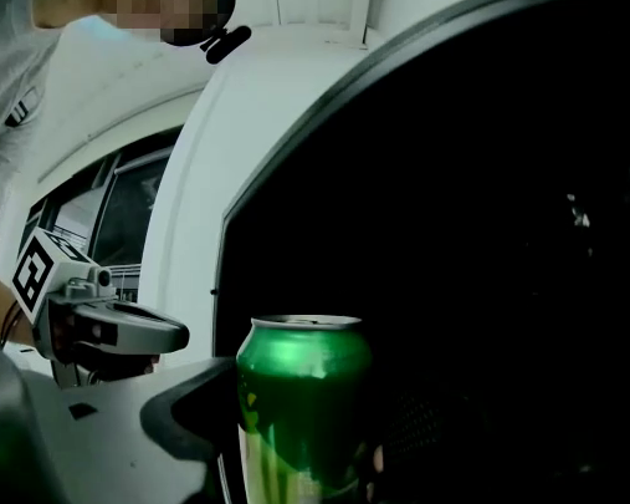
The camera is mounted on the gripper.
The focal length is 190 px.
Compute the depth of the can located at (303, 427) in camera coordinates.
(1) 5 inches
(2) 16 inches
(3) 9 inches
(4) 3 inches
Answer:
(4)
distance camera the spot at (188, 199)
(1) 79 inches
(2) 42 inches
(3) 23 inches
Answer:
(3)
How far away from the viewer does the spot at (155, 295) sit?
(1) 34 inches
(2) 18 inches
Answer:
(2)
Say whether the spot at (206, 275) is located less than 10 inches from the camera that shot this.
(1) No
(2) Yes
Answer:
(1)
Find the distance between the spot at (322, 405) and the spot at (188, 199).
(1) 29 inches
(2) 56 inches
Answer:
(1)
What distance separates the spot at (322, 405) from the camera?
(1) 3 inches
(2) 5 inches
Answer:
(1)
